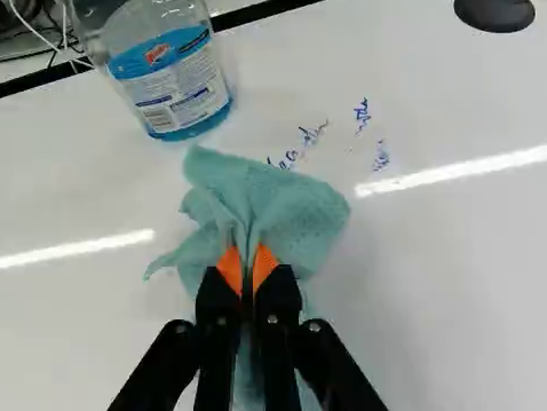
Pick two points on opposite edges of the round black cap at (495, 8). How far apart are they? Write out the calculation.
True size ≈ 9.4 cm
Edges: (453, 8), (534, 8)
Apparent size = 534 - 453 = 81 px
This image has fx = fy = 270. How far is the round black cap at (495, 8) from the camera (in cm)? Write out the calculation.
Distance from the camera = focal length × true size / apparent size = 270 × 9.4 / 81 = 31.3 cm
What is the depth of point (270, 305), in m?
0.124
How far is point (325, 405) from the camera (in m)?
0.107
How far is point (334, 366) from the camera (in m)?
0.104
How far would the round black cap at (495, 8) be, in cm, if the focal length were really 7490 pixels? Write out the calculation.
Distance from the camera = focal length × true size / apparent size = 7490 × 9.4 / 81 = 869.2 cm
